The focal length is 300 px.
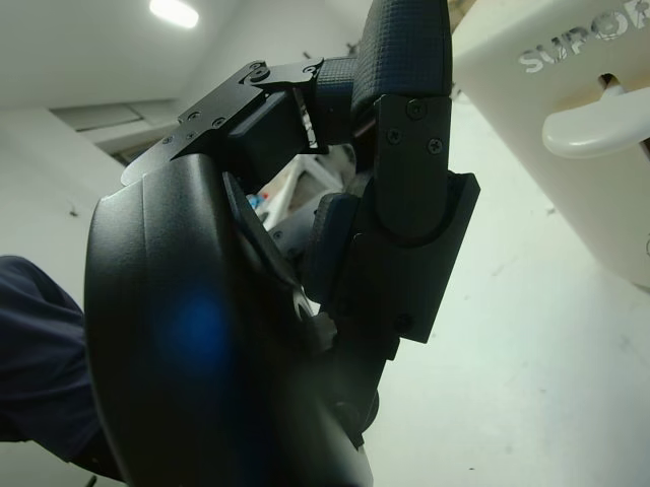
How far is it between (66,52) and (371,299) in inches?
143.22

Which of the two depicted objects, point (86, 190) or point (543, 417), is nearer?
point (543, 417)

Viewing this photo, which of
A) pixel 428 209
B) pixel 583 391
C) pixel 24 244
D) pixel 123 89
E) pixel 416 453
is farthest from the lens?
pixel 123 89

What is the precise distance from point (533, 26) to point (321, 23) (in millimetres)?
4081

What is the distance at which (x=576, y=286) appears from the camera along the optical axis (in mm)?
195

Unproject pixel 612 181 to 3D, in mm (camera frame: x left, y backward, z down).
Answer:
(-122, -122, -22)

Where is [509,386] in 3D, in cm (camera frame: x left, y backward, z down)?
(-12.1, -18.9, 9.5)

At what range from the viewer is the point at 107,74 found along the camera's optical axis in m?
3.049

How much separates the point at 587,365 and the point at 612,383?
0.014 m

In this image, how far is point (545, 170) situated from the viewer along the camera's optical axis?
0.462 feet

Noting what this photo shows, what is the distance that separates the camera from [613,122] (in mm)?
83

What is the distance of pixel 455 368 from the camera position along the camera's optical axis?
22.4cm

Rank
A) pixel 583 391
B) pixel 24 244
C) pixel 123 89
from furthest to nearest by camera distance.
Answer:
1. pixel 123 89
2. pixel 24 244
3. pixel 583 391

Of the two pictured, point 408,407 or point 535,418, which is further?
point 408,407

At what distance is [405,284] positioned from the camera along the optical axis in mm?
64

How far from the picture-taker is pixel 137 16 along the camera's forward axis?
2698mm

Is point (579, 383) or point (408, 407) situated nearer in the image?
point (579, 383)

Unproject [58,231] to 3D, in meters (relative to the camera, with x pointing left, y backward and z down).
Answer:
(2.164, -2.502, -0.030)

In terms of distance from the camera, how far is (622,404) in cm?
14.3

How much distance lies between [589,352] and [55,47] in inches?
142.39

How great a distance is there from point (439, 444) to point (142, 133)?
14.232ft

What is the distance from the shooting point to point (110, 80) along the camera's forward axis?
10.283 feet

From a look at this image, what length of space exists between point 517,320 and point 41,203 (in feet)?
10.998
